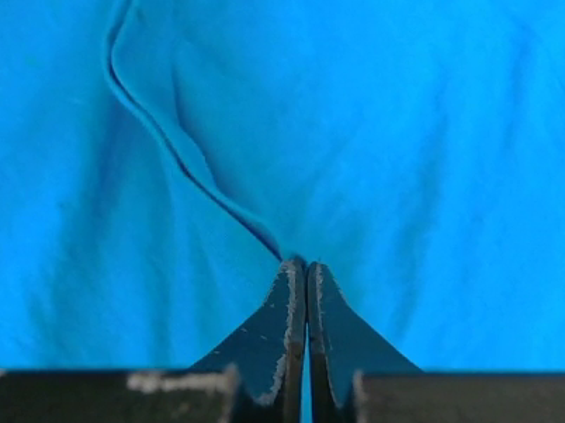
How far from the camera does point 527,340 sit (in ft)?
0.686

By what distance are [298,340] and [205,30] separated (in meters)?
0.140

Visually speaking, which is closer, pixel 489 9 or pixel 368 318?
pixel 368 318

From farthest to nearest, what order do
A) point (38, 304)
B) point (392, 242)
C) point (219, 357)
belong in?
point (392, 242), point (38, 304), point (219, 357)

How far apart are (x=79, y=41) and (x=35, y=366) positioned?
0.108 metres

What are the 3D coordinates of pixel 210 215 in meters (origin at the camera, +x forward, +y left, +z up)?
(0.192, 0.025, -0.001)

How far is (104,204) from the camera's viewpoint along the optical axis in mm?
186

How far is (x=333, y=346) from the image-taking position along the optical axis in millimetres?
89

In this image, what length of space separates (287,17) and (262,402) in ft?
0.602

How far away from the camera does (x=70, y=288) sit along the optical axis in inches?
7.16

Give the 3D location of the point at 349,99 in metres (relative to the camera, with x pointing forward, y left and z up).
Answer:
(0.206, -0.025, 0.042)

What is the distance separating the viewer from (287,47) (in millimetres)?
203

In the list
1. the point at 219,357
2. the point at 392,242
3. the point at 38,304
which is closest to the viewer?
the point at 219,357

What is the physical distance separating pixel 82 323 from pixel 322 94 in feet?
0.377

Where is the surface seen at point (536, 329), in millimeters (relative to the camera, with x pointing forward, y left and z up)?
(210, -99, -46)

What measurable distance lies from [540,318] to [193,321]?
13.3cm

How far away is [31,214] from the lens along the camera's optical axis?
182 millimetres

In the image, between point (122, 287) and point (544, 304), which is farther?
point (544, 304)

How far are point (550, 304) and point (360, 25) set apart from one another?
0.132 metres

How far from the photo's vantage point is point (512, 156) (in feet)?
0.706

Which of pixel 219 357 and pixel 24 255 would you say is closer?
pixel 219 357

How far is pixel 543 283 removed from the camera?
0.697 ft

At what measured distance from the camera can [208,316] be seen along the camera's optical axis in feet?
0.622
